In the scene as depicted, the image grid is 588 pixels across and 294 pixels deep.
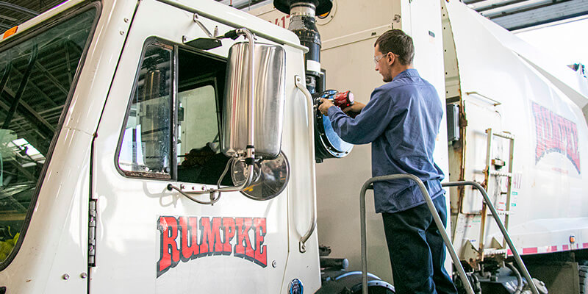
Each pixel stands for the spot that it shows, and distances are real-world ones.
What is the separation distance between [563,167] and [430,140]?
2.82 meters

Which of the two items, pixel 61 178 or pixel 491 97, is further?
pixel 491 97

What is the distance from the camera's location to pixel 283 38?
8.54 ft

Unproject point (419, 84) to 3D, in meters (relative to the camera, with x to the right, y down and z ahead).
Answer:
(0.63, -0.31, 2.75)

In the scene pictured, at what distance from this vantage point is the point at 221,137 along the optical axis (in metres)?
2.30

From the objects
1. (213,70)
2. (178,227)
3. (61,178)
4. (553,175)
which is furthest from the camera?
(553,175)

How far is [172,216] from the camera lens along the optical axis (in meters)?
1.99

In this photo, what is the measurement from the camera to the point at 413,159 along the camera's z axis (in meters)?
2.62

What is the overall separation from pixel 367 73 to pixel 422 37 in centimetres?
44

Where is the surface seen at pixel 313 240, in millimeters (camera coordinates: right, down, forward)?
(89, 428, 2498)

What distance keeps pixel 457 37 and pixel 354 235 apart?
1681 mm

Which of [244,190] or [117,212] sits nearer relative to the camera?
[117,212]

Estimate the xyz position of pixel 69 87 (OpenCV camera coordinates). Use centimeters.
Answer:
(-79, -21, 193)

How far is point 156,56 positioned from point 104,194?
0.58 m

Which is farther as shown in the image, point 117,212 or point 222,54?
point 222,54

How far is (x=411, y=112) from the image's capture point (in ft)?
8.64

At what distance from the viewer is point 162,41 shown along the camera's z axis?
2.10 metres

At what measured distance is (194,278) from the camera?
202 cm

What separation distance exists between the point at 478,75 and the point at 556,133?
1.45m

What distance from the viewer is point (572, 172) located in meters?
5.14

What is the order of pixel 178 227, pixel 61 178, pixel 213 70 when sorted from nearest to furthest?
pixel 61 178 → pixel 178 227 → pixel 213 70

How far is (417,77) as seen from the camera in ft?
9.14

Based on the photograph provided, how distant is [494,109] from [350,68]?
131 cm
